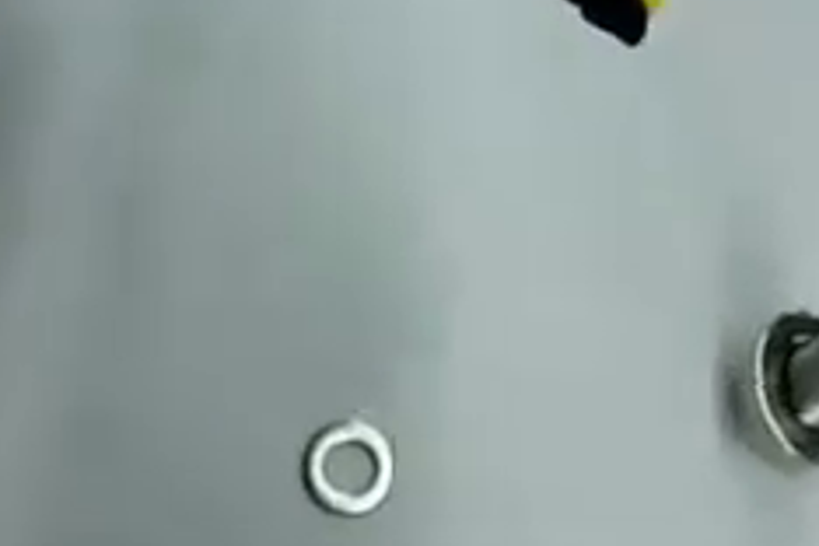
- Teleop here, how wide is the small washer seen at (355, 428) so I can set the jaws?
- 0.7 inches
- depth of the small washer seen at (355, 428)
- 6.0 inches
